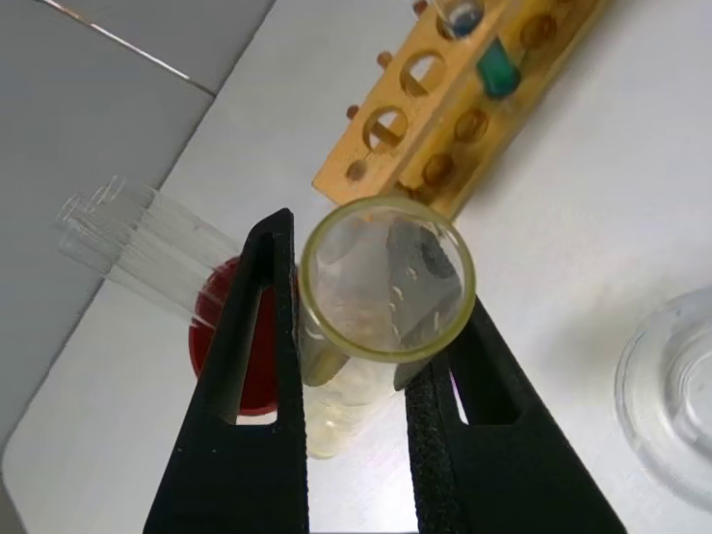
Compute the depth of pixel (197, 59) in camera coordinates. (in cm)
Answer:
44.2 centimeters from the camera.
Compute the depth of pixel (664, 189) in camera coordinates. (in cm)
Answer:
31.4 centimeters from the camera.
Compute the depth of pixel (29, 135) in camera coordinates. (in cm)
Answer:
38.7 centimeters from the camera.
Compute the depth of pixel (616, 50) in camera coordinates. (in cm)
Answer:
33.5 centimeters from the camera.
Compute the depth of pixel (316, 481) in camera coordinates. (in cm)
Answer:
38.2 centimeters from the camera.
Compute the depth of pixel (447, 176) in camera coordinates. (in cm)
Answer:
35.7 centimeters from the camera.
